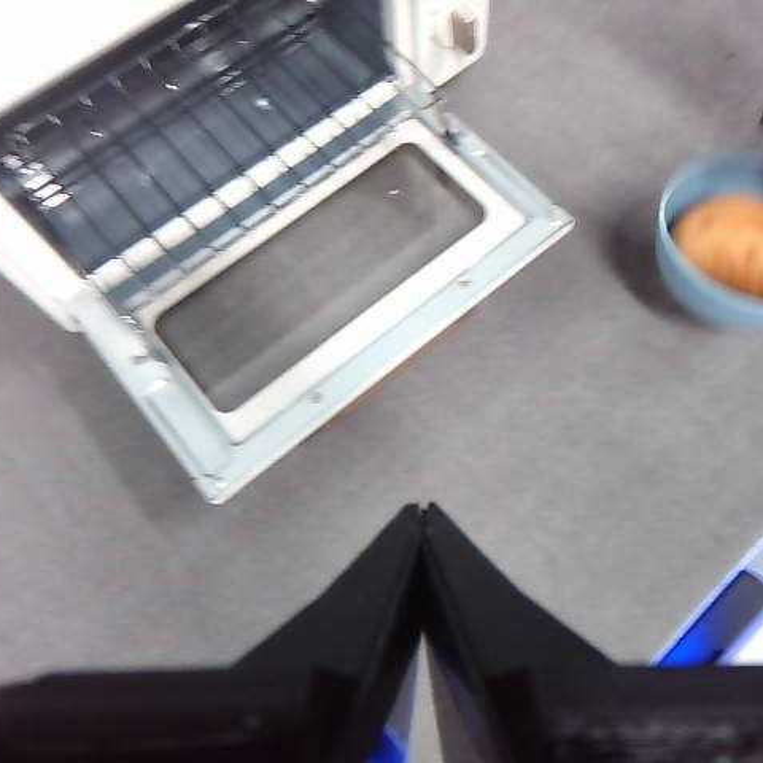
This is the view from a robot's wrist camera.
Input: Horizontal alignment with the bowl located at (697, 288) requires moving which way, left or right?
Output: right
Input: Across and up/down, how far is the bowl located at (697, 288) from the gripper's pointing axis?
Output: 6.8 inches right, 1.3 inches down
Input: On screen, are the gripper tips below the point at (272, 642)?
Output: no
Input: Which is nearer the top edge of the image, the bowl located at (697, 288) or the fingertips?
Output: the bowl located at (697, 288)
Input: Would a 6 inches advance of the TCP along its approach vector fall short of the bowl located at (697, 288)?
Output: yes
